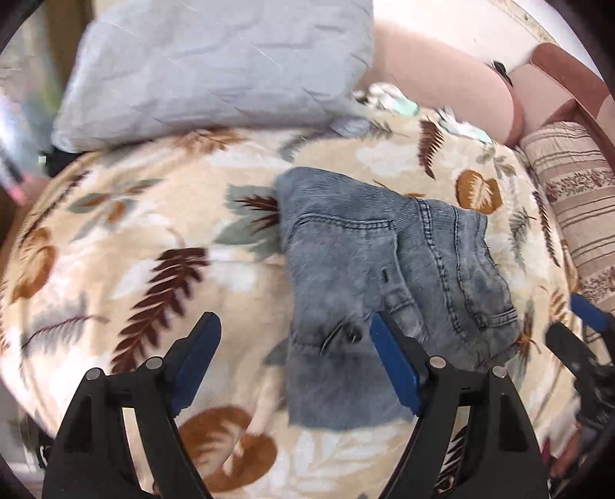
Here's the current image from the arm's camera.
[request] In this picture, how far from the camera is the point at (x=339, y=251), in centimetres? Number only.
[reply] 18.2
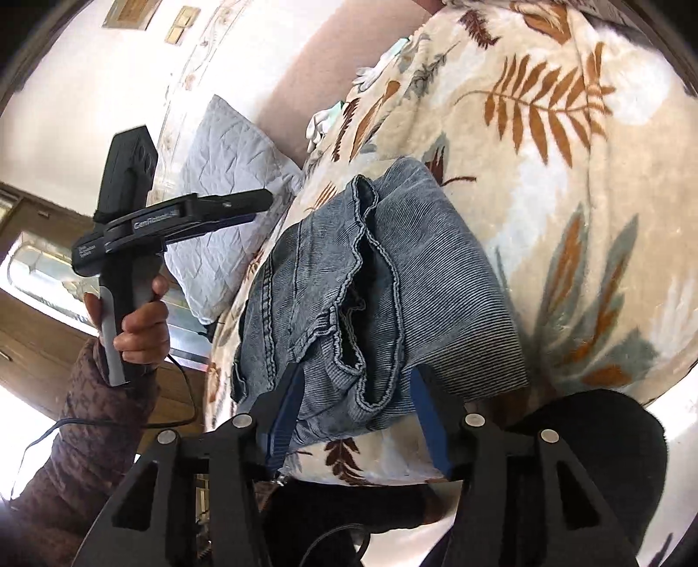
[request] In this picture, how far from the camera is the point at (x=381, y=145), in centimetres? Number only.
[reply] 24.3
